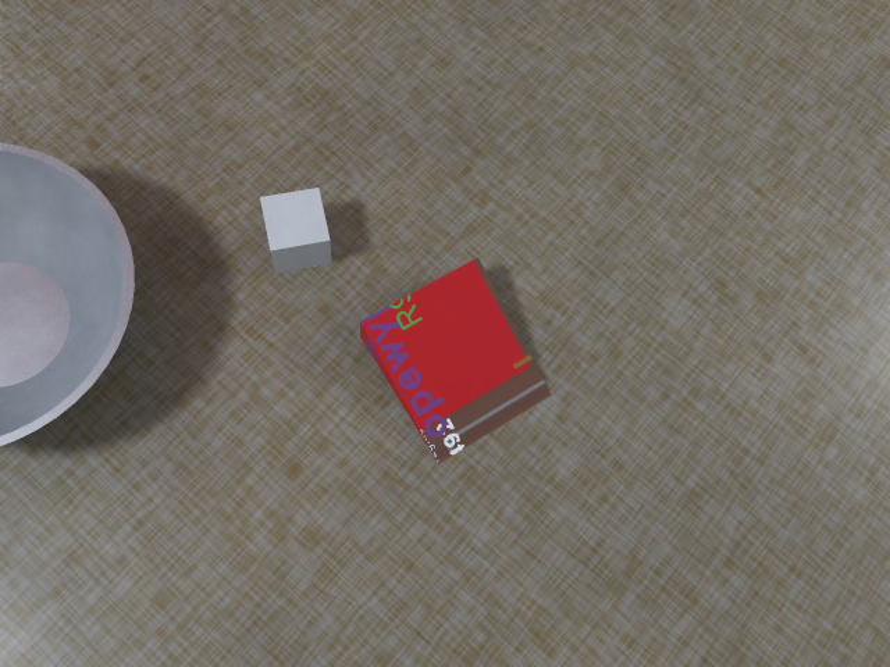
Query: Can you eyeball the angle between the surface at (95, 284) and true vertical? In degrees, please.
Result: 43
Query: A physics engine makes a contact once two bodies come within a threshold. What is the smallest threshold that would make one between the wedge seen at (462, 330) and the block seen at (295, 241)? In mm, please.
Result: 40
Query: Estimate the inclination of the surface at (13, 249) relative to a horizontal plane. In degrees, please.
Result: 42
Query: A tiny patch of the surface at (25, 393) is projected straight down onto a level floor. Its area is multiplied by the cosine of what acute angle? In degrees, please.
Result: 44
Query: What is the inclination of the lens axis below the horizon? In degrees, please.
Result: 71
